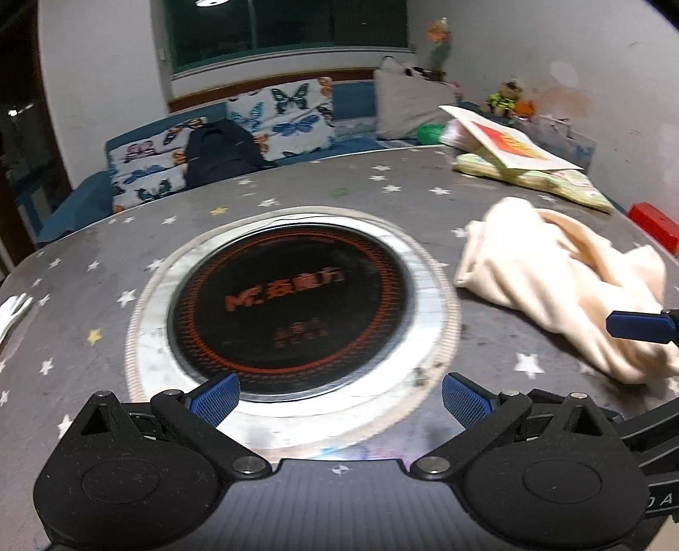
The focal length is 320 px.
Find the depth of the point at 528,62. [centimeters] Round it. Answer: 123
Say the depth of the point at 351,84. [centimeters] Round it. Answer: 159
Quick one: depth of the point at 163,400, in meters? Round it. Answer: 0.09
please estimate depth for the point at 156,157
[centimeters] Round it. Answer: 132
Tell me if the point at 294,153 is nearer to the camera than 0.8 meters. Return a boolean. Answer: false
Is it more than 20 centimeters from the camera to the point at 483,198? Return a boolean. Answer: true
